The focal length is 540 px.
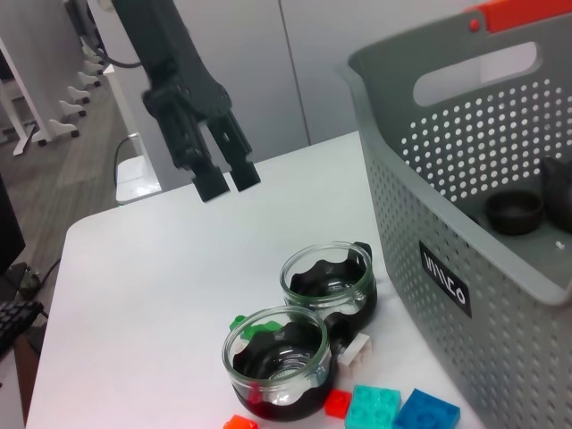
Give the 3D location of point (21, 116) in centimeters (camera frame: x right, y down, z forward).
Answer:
(-182.2, -67.7, 369.3)

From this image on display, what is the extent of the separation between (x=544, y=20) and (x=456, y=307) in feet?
0.88

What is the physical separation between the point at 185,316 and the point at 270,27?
515 mm

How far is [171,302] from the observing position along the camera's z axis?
51.7cm

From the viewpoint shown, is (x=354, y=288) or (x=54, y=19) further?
(x=54, y=19)

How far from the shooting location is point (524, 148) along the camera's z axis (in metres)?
0.49

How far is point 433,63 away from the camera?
0.43 meters

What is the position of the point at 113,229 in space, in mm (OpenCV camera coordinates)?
(-218, 15, 668)

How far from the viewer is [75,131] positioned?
3.18 meters

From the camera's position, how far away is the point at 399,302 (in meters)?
0.45

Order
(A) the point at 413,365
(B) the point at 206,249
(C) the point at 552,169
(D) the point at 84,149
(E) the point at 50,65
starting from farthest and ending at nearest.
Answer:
(E) the point at 50,65 > (D) the point at 84,149 > (B) the point at 206,249 > (C) the point at 552,169 > (A) the point at 413,365

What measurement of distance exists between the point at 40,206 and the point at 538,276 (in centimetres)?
258.0

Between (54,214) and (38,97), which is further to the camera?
(38,97)

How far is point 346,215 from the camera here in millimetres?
572

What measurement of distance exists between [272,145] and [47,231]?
64.65 inches

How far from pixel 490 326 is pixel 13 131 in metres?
3.83

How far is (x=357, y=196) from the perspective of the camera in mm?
602

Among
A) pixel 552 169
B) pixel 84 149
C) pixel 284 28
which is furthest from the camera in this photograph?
pixel 84 149

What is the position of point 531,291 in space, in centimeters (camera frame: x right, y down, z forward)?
(9.2, 2.9, 21.0)

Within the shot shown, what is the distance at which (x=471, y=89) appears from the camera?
0.45m

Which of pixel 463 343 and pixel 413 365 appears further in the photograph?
pixel 413 365

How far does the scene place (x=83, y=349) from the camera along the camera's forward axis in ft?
1.60

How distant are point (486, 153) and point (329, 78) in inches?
17.52
